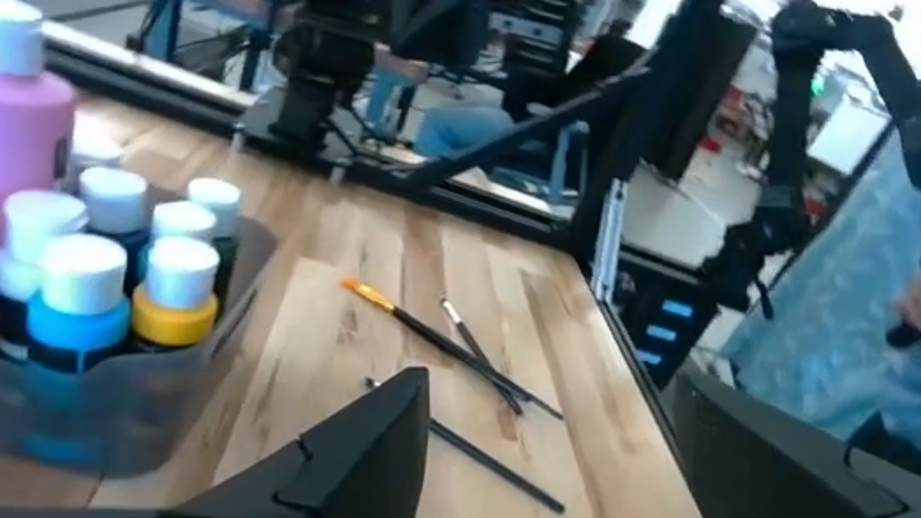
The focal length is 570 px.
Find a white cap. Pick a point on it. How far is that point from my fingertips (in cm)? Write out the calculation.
Where the fingertips would meet: pixel (549, 402), depth ≈ 11.0 cm
White cap: pixel (83, 263), depth ≈ 21.3 cm
Forward = object depth - fingertip depth = 21.3 - 11.0 = 10.3 cm
Right of the fingertips ≈ -16.6 cm
Down from the fingertips ≈ -3.4 cm
Distance = sqrt(forward^2 + right^2 + down^2) = sqrt(10.3^2 + (-16.6)^2 + (-3.4)^2) = 19.8 cm
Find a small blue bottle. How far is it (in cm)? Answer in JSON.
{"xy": [80, 303], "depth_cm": 21.5}
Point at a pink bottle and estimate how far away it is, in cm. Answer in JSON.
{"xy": [2, 104], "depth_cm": 22.0}
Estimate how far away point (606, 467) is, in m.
0.397
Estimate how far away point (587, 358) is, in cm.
51.8
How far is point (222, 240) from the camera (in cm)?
30.5
